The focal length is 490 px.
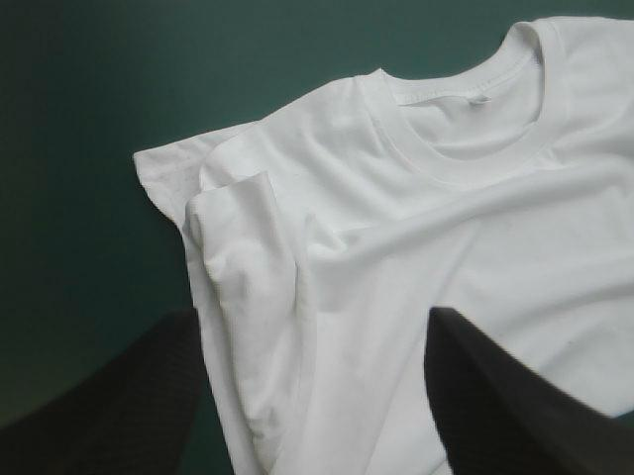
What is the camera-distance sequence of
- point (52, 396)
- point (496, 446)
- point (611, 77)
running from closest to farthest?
point (496, 446), point (52, 396), point (611, 77)

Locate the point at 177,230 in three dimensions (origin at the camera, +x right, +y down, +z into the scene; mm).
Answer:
(-97, 12, 351)

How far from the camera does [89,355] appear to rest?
1.076 ft

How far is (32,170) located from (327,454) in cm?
28.0

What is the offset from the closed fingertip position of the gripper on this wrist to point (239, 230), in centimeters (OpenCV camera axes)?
(-5.1, -2.0, 20.9)

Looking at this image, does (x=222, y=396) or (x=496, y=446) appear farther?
(x=222, y=396)

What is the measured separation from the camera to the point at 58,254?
33.8 centimetres

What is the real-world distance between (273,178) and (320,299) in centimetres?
9.4

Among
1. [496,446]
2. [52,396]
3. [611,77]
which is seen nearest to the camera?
[496,446]

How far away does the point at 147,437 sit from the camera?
0.278ft

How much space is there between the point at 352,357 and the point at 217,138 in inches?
7.37

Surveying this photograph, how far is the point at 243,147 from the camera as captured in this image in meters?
0.361

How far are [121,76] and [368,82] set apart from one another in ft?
0.612

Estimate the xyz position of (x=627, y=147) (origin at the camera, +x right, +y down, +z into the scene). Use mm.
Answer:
(256, -53, 403)

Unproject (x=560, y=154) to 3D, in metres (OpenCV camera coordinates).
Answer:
(0.198, -0.047, 0.396)

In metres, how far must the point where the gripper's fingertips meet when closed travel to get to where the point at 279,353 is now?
0.221

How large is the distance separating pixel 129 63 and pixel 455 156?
0.847 ft

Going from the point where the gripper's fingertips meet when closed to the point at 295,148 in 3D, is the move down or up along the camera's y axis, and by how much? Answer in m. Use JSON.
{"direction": "up", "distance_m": 0.080}

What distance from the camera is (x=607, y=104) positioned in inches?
16.04

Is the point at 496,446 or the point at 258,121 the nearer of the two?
the point at 496,446

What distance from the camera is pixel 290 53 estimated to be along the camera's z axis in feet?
1.269

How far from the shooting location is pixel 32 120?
0.353 metres

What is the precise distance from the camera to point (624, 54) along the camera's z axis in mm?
419

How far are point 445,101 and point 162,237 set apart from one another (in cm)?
23.9

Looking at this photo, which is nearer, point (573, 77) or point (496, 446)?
point (496, 446)

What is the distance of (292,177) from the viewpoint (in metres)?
0.364

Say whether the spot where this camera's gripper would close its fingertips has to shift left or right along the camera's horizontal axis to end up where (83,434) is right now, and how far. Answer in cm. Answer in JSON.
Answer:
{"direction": "left", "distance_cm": 3.3}
